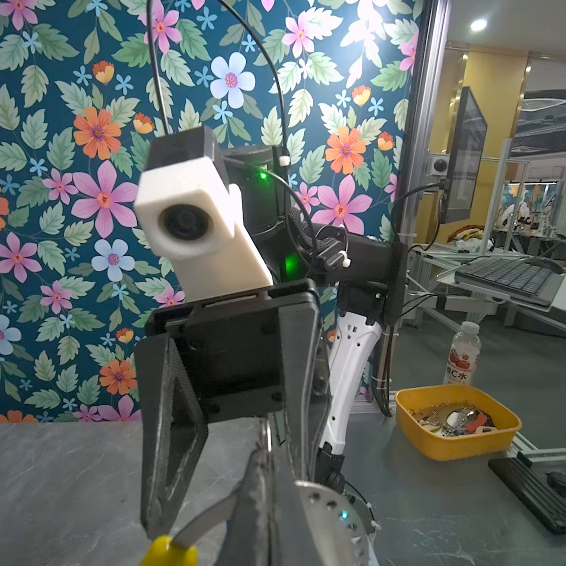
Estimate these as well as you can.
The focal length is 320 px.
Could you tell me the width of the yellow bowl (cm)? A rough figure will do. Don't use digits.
twenty-six centimetres
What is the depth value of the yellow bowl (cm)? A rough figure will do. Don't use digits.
sixty-four centimetres
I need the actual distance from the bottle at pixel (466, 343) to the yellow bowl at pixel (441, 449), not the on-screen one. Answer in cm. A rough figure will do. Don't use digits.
thirty-one centimetres
